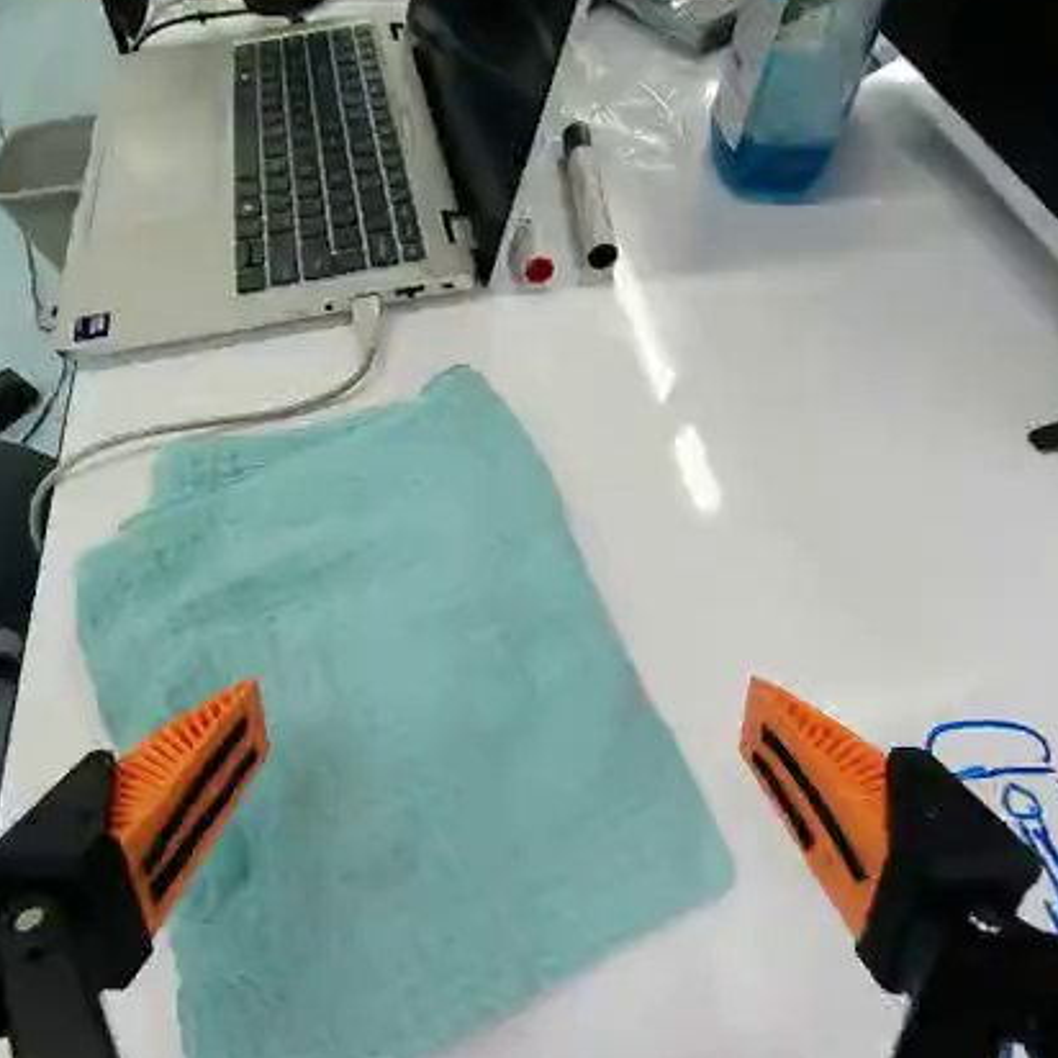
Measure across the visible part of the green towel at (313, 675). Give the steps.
Actual size ~ 25.5 cm
Edge pixels: (202, 442), (481, 1026)
Size in pixels = sqrt((481 - 202)**2 + (1026 - 442)**2) = 647 px
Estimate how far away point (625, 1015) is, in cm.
18.6
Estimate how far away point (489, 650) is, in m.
0.221
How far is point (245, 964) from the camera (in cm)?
18.2
